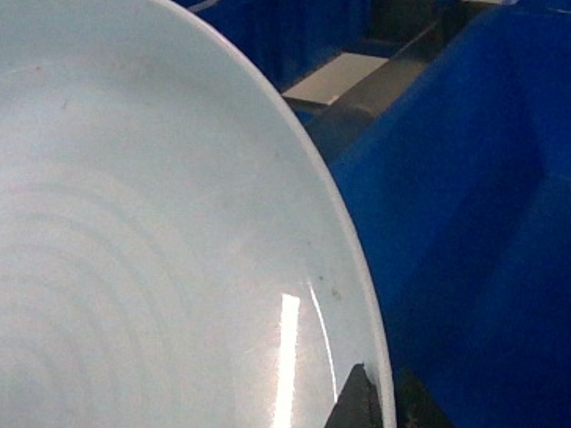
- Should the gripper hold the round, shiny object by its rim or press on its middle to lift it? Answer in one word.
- Rim
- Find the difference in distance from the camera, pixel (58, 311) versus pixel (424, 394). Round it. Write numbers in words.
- five centimetres
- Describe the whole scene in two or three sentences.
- A pale, round, shiny object with faint rings and a bright streak of reflected light fills the left side of the view. Dark parts that are probably gripper fingertips show at its edge at the bottom. Behind it are deep blue walls like those of bins, with a greyish strip and a small pale patch between them near the top.
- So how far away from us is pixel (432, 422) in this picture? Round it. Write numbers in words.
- eight centimetres
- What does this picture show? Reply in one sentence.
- A round, pale, glossy object like a plate or lid is seen very close up, with deep blue surfaces that look like bins behind it.
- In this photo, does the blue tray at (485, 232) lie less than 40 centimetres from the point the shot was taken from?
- no
